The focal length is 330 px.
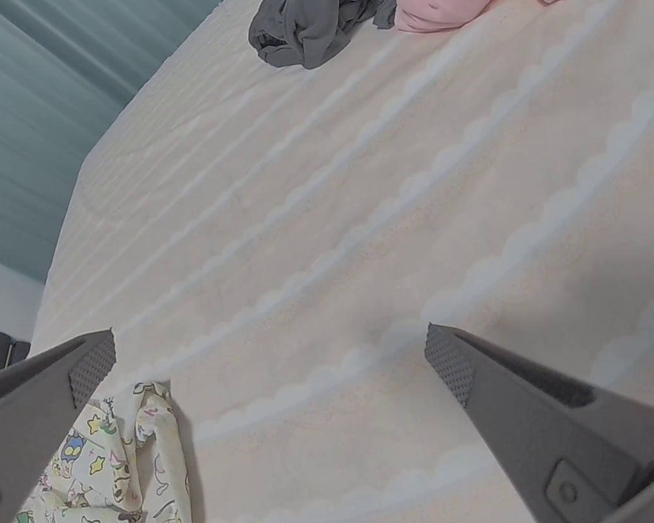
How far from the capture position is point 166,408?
0.272 m

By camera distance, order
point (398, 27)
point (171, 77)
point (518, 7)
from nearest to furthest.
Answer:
1. point (518, 7)
2. point (398, 27)
3. point (171, 77)

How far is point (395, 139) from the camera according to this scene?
0.255m

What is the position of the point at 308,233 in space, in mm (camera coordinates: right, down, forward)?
(-15, -22, 274)

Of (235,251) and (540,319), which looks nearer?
(540,319)

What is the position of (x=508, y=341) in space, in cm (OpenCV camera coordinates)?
(9.4, 4.4, 17.0)

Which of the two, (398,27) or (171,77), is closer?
(398,27)

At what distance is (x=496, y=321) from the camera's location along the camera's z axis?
17.7 centimetres

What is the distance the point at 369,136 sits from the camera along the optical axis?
27.1cm

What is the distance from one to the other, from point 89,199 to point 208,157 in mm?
588

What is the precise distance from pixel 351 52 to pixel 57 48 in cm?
148.9

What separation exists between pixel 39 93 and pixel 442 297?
180.0 centimetres

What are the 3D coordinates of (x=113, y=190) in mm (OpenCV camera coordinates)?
(-487, -143, 648)

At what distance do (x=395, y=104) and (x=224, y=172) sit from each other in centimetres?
22.7

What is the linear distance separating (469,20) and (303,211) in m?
0.229

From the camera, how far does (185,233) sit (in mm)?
384

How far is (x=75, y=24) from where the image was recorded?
0.885 m

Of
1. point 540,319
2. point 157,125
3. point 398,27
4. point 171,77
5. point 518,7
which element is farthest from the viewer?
point 171,77

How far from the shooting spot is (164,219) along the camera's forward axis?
43.3 centimetres

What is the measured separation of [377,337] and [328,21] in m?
0.318

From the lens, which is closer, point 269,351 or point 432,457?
point 432,457

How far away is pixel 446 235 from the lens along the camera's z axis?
20.8 cm

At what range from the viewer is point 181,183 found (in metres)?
0.444
